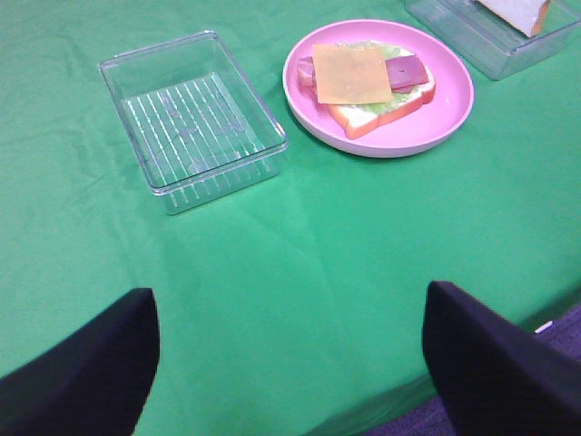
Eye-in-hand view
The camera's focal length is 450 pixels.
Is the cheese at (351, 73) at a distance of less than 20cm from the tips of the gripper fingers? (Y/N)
N
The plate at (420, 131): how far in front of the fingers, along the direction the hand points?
About 0.384m
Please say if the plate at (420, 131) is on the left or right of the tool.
Right
